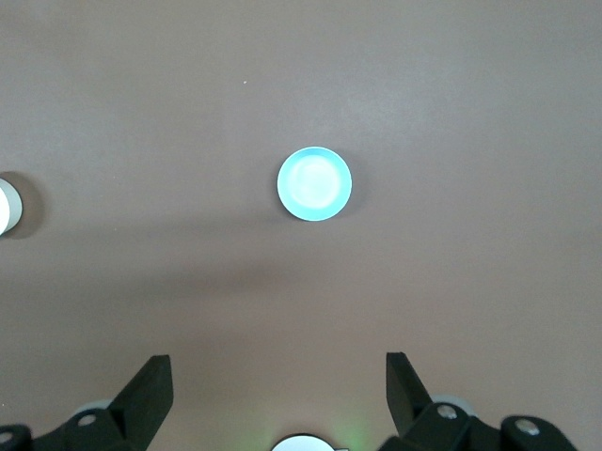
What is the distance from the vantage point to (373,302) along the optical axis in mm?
666

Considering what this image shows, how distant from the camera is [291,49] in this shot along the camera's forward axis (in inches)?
23.12

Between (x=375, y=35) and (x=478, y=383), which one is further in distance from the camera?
(x=478, y=383)

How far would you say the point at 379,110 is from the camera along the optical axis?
60.3 cm

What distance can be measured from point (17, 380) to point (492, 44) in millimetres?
1054

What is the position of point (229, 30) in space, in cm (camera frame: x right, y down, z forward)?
(-11.8, -31.7, 58.3)

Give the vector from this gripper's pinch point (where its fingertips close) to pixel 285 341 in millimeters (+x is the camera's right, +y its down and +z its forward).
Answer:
(-23, 156, 519)

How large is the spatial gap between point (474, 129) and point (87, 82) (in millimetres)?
650

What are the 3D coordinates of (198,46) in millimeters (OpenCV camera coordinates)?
(-171, -294, 588)

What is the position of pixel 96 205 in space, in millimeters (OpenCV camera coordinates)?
(-366, -38, 639)

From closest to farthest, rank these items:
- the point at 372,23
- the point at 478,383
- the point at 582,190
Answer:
the point at 372,23 < the point at 582,190 < the point at 478,383

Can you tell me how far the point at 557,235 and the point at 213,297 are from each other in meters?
0.62

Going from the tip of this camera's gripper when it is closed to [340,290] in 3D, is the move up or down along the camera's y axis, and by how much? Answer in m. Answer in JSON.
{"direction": "down", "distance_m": 0.056}

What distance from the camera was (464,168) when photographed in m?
0.62

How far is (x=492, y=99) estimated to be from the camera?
1.960 feet

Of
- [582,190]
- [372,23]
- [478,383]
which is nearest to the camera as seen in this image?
[372,23]

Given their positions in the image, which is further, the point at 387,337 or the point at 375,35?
the point at 387,337

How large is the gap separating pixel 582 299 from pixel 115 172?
2.851 feet

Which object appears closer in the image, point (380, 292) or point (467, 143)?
point (467, 143)

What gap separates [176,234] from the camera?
647 millimetres

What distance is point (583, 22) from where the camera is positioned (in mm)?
574

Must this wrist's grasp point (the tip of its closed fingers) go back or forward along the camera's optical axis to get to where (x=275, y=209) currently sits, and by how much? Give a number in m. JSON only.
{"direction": "forward", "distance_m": 0.473}

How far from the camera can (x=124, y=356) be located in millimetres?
693

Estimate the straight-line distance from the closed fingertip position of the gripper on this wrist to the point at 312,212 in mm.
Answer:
460

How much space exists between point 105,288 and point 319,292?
15.52 inches

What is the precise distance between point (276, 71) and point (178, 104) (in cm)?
17.2

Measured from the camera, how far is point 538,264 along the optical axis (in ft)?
2.13
